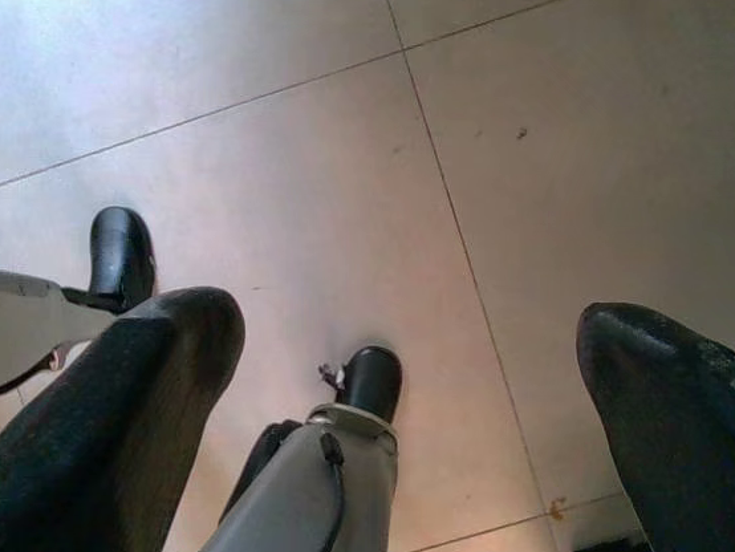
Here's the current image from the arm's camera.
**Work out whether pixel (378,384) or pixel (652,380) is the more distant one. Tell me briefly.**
I'd go with pixel (378,384).

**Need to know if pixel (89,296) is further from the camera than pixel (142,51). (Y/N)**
N.

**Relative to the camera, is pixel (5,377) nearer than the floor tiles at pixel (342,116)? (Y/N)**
Y.

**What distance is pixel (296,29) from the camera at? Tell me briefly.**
Around 59.2 cm.

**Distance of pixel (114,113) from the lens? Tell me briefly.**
That's 61.6 cm.

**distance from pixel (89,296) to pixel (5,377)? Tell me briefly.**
It's about 15.6 cm.

